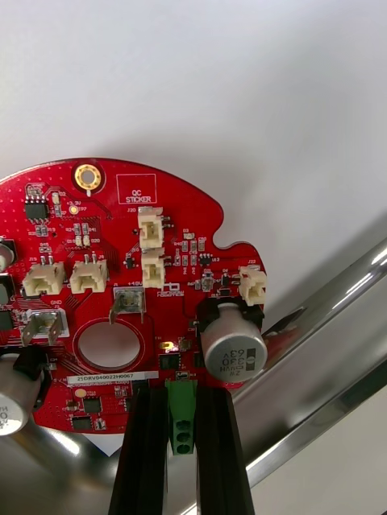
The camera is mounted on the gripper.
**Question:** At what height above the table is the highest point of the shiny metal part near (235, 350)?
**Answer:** Its top is 36 millimeters up.

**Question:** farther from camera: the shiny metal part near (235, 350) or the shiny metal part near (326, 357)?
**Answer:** The shiny metal part near (326, 357), it's more distant.

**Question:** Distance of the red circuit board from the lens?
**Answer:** Looks like 87 millimeters.

